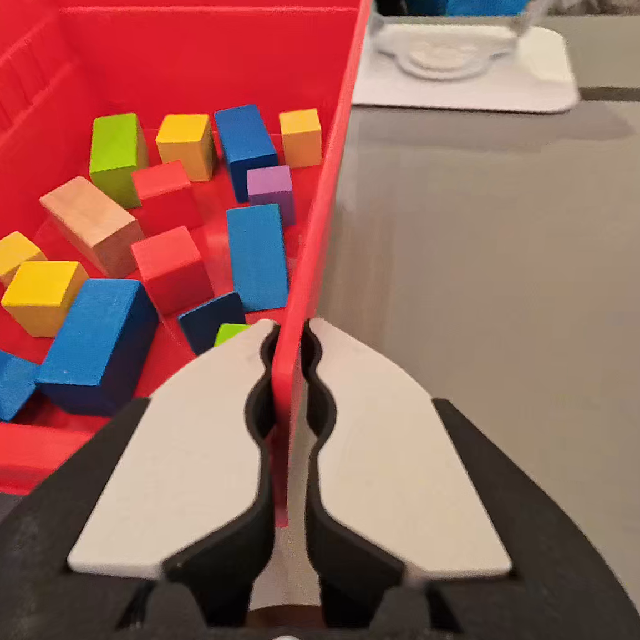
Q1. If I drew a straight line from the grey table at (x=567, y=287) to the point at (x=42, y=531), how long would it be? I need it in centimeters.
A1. Roughly 29.3 centimeters

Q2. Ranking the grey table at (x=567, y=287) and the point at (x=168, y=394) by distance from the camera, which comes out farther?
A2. The grey table at (x=567, y=287)

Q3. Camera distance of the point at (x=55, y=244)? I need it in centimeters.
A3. Roughly 26.8 centimeters

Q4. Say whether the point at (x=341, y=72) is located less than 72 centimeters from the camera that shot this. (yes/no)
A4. Yes

